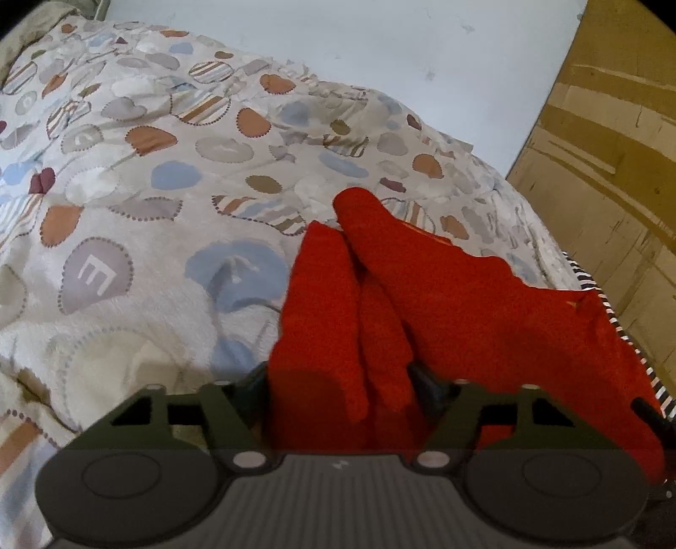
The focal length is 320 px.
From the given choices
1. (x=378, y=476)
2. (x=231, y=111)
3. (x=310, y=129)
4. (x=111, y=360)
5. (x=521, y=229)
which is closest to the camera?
(x=378, y=476)

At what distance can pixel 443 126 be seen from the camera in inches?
50.40

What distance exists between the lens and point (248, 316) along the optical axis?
0.165m

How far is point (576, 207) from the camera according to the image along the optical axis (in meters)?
0.963

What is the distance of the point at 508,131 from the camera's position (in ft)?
4.175

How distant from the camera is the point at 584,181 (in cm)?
92.0

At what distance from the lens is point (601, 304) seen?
1.032 ft

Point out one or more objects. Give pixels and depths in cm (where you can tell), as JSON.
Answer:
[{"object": "red knit garment", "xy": [443, 304]}, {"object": "patterned quilt", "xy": [169, 190], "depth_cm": 23.0}]

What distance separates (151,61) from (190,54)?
100 mm

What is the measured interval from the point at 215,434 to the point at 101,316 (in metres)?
0.117

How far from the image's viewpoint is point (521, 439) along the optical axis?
0.062 m

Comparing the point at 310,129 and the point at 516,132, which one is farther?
the point at 516,132

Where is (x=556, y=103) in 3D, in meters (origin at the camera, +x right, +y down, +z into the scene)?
(1.065, -0.948, 1.062)

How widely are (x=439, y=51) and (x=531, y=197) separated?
31.57 inches

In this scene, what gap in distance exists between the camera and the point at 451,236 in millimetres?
366

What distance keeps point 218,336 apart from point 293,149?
318 millimetres

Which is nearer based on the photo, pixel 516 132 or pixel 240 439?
pixel 240 439

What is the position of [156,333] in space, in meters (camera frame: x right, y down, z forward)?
(-0.091, 0.019, 0.134)
